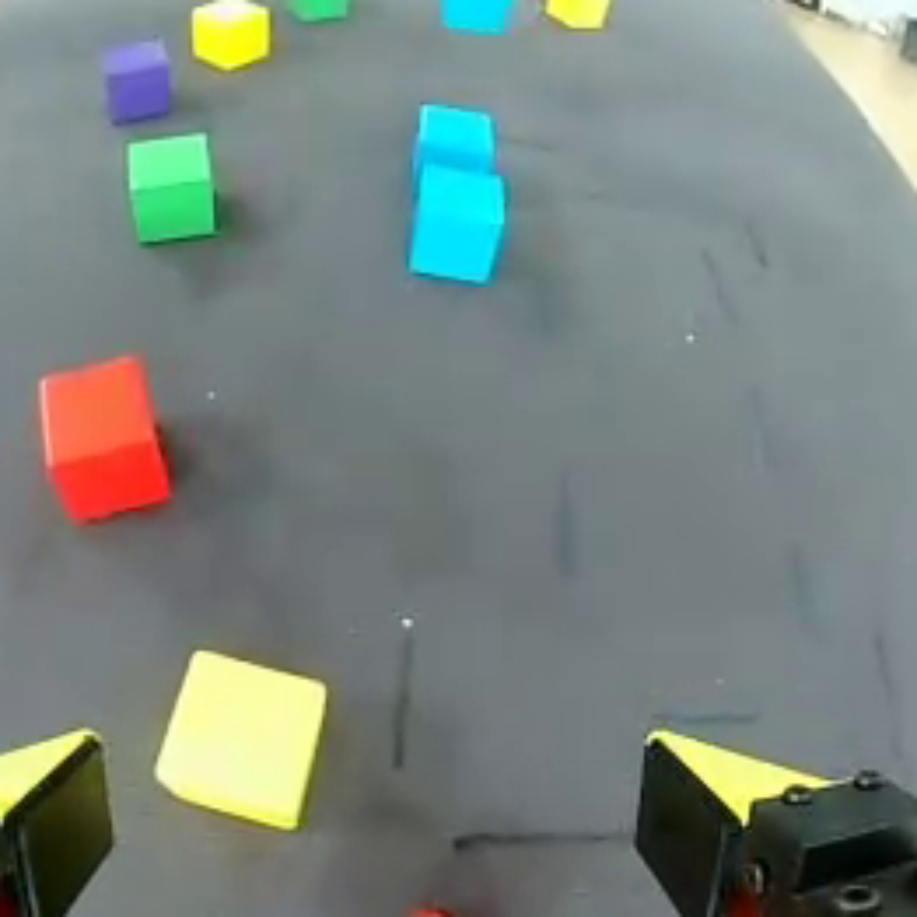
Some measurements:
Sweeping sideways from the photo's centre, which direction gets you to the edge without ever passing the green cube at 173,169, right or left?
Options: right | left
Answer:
right
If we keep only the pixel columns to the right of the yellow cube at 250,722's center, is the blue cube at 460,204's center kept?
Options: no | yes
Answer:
yes
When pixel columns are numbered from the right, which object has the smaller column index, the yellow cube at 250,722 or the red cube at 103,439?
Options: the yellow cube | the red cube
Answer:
the yellow cube
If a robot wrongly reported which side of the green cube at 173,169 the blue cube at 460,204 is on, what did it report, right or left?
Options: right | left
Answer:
left
